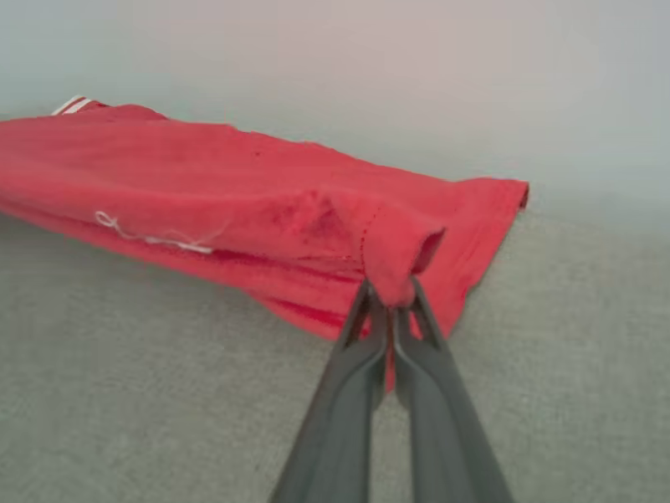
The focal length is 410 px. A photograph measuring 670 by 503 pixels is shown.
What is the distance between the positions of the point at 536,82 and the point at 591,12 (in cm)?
6.2

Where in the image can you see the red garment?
(185,192)

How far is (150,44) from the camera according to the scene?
450 mm

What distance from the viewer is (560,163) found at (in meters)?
0.367

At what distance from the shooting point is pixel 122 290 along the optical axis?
25.6 cm

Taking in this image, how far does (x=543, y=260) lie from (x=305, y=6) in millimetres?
288

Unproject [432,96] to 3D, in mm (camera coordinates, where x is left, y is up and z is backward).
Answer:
(-89, 142, -370)

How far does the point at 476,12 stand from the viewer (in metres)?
0.307

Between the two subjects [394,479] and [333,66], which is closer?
[394,479]

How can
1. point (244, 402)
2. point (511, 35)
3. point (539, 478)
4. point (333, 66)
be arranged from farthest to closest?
point (333, 66)
point (511, 35)
point (244, 402)
point (539, 478)

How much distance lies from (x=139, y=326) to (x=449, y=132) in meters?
0.309

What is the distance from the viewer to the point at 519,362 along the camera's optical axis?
0.200 m

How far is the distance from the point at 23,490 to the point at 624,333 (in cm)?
30.0

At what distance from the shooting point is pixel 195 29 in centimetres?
41.7

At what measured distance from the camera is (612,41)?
282mm

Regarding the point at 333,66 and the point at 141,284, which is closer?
the point at 141,284

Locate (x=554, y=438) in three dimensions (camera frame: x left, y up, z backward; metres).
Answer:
(-0.100, -0.086, -0.173)

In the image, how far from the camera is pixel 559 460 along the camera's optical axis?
0.167m
